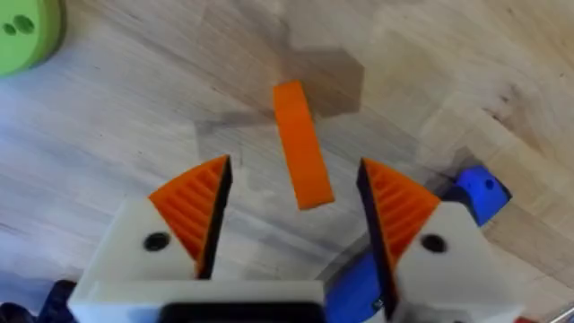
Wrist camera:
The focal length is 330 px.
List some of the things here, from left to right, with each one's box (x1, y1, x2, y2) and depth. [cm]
- green plastic object: [0, 0, 63, 75]; 18.3 cm
- orange rectangular block: [274, 81, 335, 210]; 17.3 cm
- blue plastic tool: [326, 166, 512, 323]; 29.9 cm

